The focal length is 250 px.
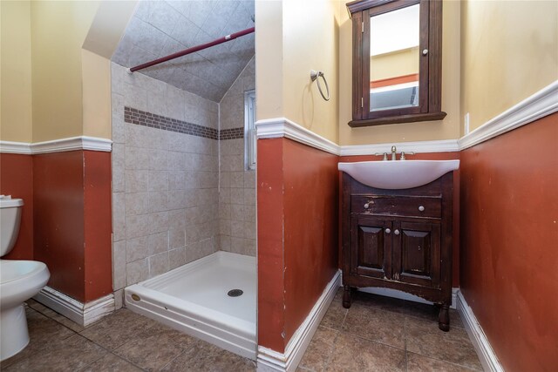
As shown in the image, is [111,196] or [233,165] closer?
[111,196]

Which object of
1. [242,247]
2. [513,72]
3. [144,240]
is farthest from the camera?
[242,247]

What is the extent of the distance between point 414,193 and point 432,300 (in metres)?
0.62

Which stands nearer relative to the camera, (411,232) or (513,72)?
(513,72)

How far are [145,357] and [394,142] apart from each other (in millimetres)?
1961

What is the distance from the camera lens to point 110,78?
62.3 inches

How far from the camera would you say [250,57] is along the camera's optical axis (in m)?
2.25

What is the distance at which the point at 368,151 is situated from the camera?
1832mm

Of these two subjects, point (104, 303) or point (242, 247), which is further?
point (242, 247)

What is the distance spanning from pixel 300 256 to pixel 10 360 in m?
1.50

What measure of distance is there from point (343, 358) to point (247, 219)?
1.43 meters

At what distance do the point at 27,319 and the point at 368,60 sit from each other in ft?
9.25

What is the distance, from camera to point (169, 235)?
2.01 metres

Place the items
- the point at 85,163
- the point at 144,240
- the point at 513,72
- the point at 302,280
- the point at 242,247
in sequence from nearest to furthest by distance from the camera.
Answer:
the point at 513,72 → the point at 302,280 → the point at 85,163 → the point at 144,240 → the point at 242,247

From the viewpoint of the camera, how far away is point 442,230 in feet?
4.58

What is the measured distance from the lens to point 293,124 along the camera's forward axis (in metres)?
1.09

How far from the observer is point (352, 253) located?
1.59 m

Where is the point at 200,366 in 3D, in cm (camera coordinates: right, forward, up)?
(-37, 116, -85)

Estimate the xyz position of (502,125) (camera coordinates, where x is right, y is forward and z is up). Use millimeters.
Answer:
(857, 949, 234)

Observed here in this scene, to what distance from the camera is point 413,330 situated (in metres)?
1.41

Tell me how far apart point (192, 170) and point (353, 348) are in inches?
70.6

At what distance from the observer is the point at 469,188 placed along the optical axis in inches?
55.1

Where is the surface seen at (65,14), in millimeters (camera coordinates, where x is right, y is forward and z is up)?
(-1283, 1491, 1034)
